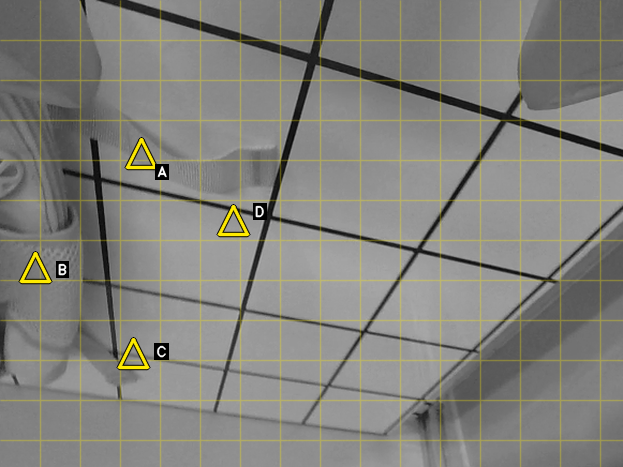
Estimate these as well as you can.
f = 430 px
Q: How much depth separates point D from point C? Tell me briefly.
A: Around 116 mm deeper.
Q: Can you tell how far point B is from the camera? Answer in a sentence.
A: I'd estimate 223 mm.
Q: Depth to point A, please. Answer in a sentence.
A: That's 226 mm.
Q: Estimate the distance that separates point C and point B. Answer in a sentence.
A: I get 180 mm.
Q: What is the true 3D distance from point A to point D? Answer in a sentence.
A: I get 65 mm.
